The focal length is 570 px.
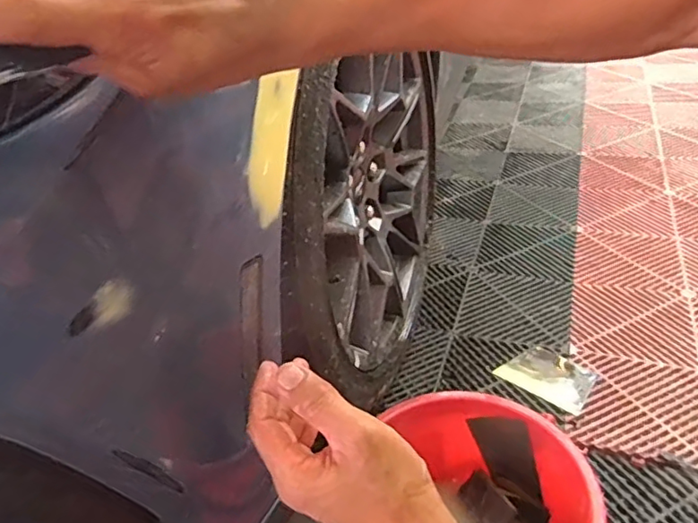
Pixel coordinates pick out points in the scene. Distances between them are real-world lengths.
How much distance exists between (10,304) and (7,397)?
1.95 inches

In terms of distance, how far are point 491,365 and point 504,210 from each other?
51.1 cm

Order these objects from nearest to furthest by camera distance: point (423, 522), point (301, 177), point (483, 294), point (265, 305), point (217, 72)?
point (217, 72) → point (423, 522) → point (265, 305) → point (301, 177) → point (483, 294)

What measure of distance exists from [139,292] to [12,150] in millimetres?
105

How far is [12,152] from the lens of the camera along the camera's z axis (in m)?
0.286

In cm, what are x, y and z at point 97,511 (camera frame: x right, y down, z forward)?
(-16.4, 16.3, 37.3)

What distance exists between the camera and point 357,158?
2.738 ft

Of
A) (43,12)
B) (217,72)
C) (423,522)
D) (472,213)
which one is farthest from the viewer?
(472,213)

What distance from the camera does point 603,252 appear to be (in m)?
1.217

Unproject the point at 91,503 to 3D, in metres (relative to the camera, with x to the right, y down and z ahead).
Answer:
(-0.164, 0.155, 0.367)

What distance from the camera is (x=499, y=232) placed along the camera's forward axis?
130.0 centimetres

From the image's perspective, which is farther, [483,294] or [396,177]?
[483,294]

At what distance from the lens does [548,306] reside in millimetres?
1079

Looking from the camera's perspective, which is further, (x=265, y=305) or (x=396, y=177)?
(x=396, y=177)

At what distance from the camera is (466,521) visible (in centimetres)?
67.7

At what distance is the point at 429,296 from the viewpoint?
1.140 meters

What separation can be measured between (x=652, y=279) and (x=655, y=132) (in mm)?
689

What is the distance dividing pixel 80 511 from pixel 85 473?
0.027m

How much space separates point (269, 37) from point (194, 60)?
41mm

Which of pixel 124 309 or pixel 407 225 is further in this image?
pixel 407 225

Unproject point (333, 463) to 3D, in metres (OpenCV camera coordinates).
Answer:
(-0.009, 0.119, 0.338)

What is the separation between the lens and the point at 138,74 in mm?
283

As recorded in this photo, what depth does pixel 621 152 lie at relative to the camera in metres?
1.567
